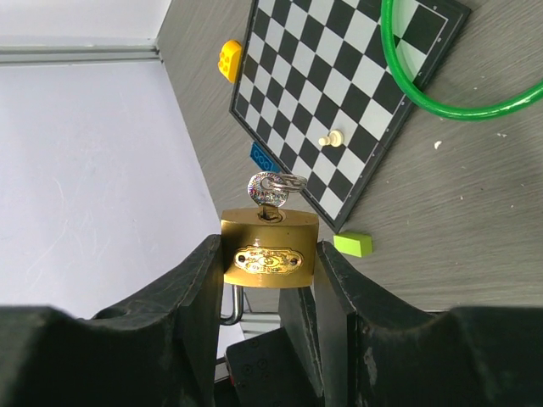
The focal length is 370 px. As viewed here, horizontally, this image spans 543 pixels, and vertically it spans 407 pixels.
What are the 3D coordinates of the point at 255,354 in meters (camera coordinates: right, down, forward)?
(-0.010, 0.095, 0.229)

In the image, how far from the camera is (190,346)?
0.077 meters

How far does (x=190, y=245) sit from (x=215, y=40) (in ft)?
1.579

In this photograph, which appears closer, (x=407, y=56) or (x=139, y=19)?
(x=407, y=56)

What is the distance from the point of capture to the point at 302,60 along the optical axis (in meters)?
0.496

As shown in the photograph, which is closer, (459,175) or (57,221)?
(459,175)

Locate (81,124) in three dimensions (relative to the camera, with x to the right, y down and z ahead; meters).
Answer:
(-0.441, -0.184, 0.857)

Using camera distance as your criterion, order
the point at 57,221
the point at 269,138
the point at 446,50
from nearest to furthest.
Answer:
the point at 446,50 → the point at 269,138 → the point at 57,221

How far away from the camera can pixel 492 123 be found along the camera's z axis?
34.4 cm

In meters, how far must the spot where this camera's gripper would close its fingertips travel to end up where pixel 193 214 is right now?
0.820

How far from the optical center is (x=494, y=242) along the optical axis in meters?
0.371

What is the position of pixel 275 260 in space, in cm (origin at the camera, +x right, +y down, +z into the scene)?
(0.1, 2.1, 13.7)

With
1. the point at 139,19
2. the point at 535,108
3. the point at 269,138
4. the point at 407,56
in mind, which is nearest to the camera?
the point at 535,108

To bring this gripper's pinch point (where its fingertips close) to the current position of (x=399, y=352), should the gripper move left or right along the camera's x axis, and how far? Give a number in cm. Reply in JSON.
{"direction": "right", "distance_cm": 1.7}

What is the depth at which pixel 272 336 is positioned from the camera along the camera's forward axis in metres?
0.235

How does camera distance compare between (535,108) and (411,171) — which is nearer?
(535,108)

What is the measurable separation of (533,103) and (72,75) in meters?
0.921

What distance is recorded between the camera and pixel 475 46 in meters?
0.339

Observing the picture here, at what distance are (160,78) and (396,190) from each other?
77.3 cm

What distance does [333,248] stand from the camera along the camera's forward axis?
0.127 metres

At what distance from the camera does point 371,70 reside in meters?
0.414

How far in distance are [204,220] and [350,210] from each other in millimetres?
539

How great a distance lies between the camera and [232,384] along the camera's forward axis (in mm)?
226

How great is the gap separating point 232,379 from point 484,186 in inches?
12.00

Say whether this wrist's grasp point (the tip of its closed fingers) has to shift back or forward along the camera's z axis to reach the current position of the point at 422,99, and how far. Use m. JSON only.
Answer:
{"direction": "forward", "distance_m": 0.214}

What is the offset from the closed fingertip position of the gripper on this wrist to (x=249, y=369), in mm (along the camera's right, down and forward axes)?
(-14, 84, 74)

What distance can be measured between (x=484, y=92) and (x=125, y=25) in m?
0.811
